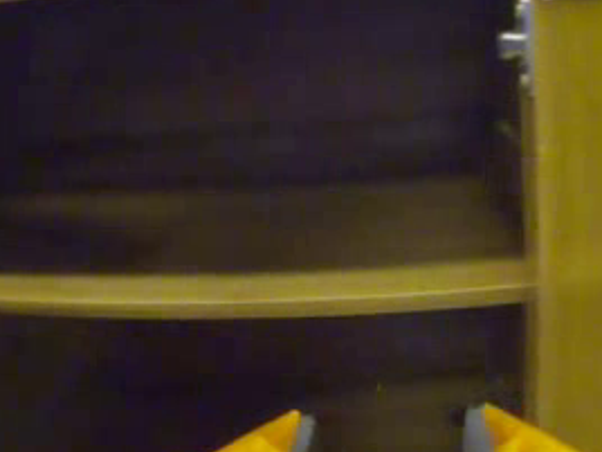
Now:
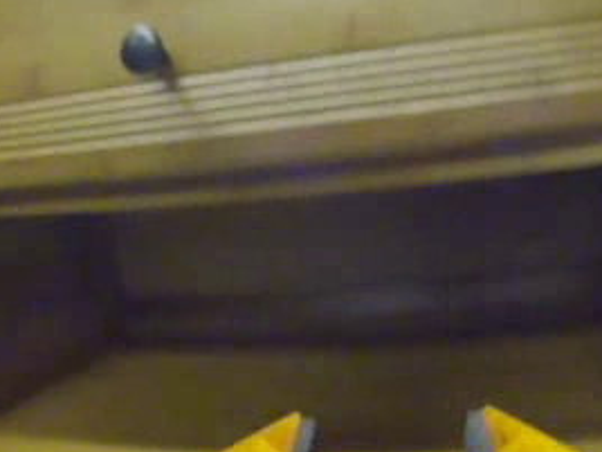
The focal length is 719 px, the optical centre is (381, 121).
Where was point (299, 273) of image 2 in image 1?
[175, 118]
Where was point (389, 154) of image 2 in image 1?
out of view
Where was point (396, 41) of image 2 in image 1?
out of view
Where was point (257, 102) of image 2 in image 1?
out of view
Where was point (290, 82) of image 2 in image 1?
out of view
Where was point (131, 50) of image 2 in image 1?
out of view
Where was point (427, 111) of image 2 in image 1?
out of view
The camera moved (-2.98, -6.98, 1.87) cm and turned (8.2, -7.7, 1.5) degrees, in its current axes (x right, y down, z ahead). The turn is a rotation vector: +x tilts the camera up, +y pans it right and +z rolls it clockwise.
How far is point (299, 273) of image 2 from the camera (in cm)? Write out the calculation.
In image 1: (175, 118)
Lens distortion: too large to triangulate
Estimated depth: about 71.2 cm
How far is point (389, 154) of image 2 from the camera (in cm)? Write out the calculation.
In image 1: out of view, so can't triangulate
Estimated depth: about 34.8 cm
